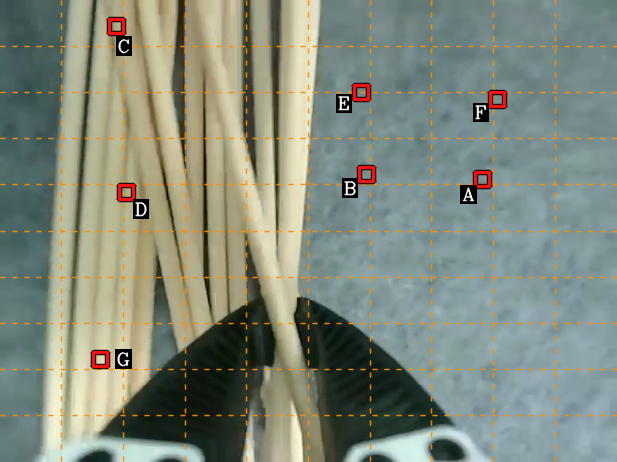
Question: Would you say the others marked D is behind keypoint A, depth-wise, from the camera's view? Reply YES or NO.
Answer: NO

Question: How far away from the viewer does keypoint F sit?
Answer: It's roughly 15.9 centimeters from the lens.

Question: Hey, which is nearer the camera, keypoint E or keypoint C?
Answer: Keypoint C is the nearer one.

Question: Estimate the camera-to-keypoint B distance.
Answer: That's 15.3 centimeters.

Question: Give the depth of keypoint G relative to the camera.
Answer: About 12.4 centimeters from the camera.

